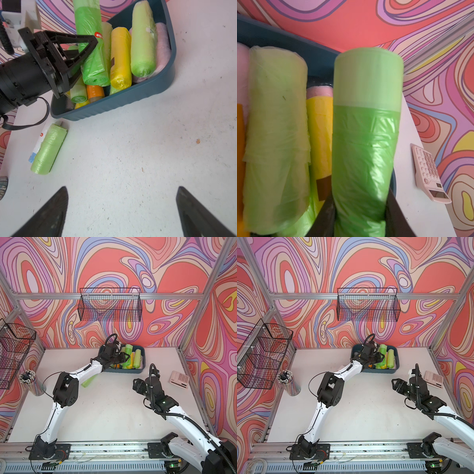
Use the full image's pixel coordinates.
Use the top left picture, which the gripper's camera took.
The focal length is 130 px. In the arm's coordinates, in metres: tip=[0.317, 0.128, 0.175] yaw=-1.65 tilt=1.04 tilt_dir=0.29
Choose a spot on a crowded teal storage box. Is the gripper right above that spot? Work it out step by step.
Crowded teal storage box: pixel (119, 102)
Spot straight below the gripper: (173, 193)
Gap right in the image ≈ -0.082 m
Gap up in the image ≈ 0.168 m
Image right, in the arm's axes = (cos(yaw), sin(yaw)) = (cos(-1.65), sin(-1.65)) = (-0.079, -0.997)
Image up, in the arm's axes = (-sin(yaw), cos(yaw)) = (0.997, -0.079)
Move = gap right × image right + gap up × image up = -0.082 × (-0.079, -0.997) + 0.168 × (0.997, -0.079) = (0.174, 0.068) m
Goal = tip + move = (0.317, 0.128) + (0.174, 0.068) = (0.491, 0.196) m
Length of the move = √(0.174² + 0.068²) = 0.187 m
Lined up (within 0.02 m)? 0.187 ≥ 0.02, so no
